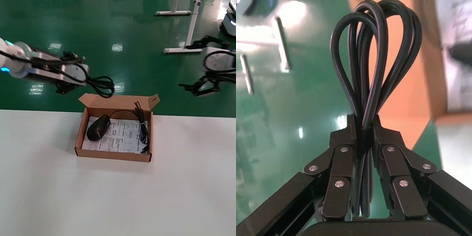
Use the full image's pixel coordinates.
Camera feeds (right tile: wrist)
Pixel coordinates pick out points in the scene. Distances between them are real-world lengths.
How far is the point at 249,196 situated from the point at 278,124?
56.69 inches

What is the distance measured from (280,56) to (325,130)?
81.8 cm

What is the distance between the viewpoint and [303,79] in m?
1.728

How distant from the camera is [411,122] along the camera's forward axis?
0.297 meters

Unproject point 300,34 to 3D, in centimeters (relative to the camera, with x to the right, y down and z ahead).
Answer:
(-41.5, -65.3, 167.3)

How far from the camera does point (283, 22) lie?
1.794m

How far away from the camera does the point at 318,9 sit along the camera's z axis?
4.966ft

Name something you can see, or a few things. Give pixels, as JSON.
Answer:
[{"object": "power cord", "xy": [371, 54]}]

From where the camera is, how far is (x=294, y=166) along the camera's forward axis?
2020 millimetres

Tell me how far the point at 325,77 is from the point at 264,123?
1.094 m

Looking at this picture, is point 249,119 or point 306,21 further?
point 249,119

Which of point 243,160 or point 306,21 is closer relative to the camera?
point 306,21

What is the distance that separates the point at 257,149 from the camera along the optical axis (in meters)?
2.467

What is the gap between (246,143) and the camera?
104.01 inches

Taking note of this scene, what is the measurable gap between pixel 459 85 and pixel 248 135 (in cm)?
272.2

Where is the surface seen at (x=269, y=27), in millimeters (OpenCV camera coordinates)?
(-773, -831, 1944)

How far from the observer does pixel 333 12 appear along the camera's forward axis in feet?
4.648

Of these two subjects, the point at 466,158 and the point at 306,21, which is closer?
the point at 466,158
